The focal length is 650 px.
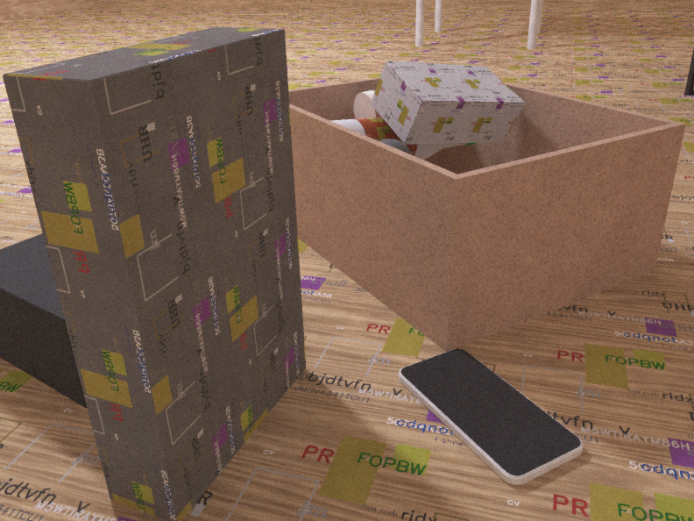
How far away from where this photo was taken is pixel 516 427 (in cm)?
50.2

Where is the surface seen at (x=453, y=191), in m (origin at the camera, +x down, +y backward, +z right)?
(-0.057, -0.540, 0.088)

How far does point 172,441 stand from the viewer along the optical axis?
41.3 centimetres

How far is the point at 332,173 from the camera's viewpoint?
0.72m

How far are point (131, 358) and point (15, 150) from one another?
1039 mm

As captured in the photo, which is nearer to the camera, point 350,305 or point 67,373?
point 67,373

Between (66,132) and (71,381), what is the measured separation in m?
0.29

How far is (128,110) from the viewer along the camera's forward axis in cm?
33.0

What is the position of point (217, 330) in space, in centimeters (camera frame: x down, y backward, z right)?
(4.7, -44.2, -8.8)

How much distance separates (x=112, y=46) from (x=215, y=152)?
2.32 m

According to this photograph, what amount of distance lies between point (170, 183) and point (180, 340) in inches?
3.92

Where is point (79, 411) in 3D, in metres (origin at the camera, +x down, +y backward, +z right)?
(0.127, -0.544, -0.224)

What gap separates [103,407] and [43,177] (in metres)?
0.15

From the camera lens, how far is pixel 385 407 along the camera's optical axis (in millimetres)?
539

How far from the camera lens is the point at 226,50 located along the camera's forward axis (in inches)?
15.76

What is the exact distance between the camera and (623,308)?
672 millimetres

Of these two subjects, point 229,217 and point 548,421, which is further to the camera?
point 548,421

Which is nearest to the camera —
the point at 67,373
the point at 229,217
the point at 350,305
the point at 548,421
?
the point at 229,217

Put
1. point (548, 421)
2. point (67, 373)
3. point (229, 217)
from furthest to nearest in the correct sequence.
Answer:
point (67, 373) > point (548, 421) > point (229, 217)

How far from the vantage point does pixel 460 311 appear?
59.7 centimetres

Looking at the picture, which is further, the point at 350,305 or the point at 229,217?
the point at 350,305

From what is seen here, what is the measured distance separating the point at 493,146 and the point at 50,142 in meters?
0.69

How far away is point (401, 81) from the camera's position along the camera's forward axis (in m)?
0.75
